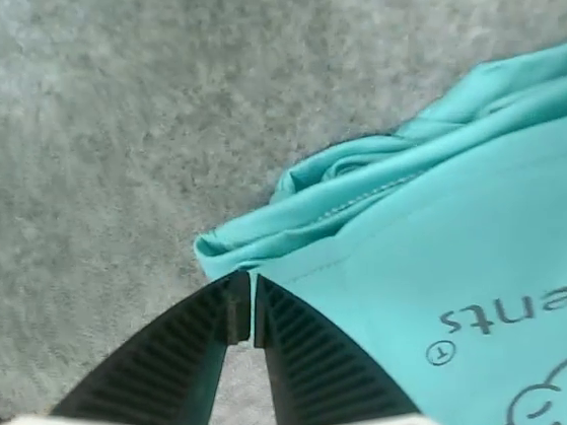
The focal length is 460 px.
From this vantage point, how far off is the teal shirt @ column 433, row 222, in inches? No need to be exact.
6
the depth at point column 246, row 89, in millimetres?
143
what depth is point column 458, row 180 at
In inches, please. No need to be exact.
5
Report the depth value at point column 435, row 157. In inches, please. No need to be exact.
5
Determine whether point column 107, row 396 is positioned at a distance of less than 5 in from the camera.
Yes
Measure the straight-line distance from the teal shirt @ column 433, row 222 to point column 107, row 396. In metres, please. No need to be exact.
0.11
